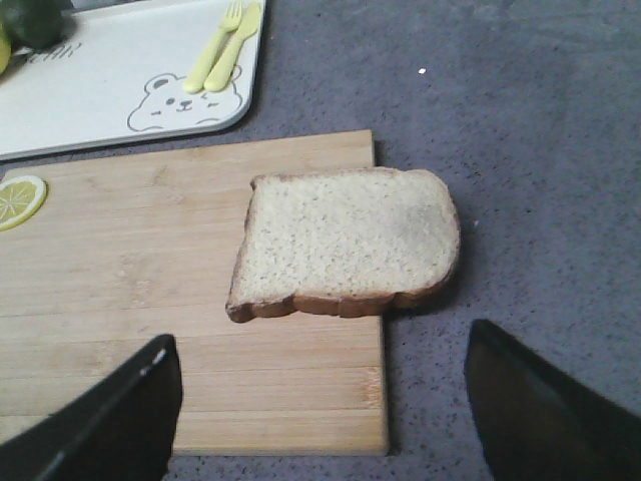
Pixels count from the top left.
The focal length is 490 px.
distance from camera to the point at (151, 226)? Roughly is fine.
14 in
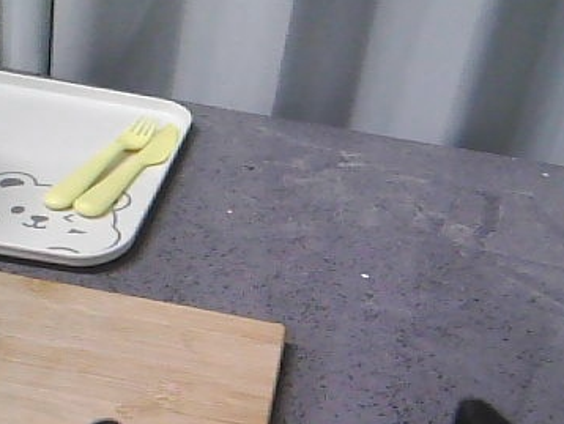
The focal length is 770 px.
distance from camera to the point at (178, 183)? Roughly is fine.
24 in
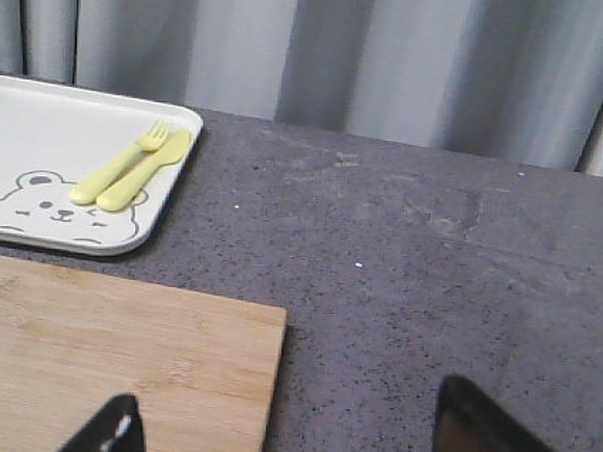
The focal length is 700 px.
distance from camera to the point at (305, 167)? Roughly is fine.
26 in
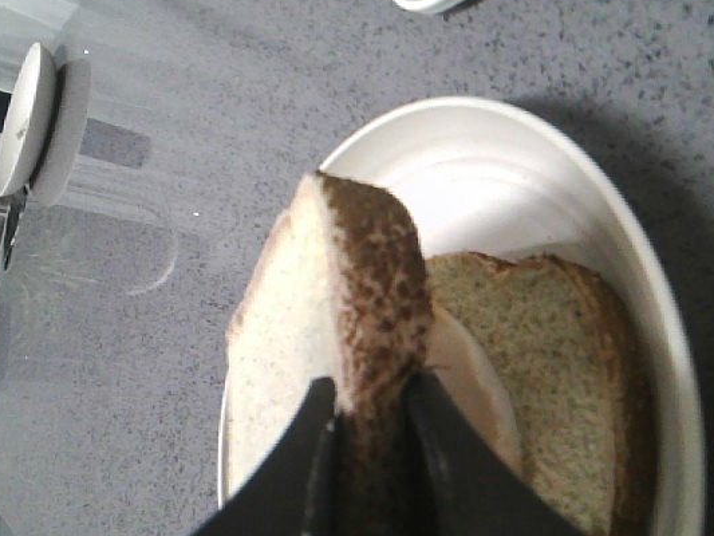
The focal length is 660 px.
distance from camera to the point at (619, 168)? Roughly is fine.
7 in
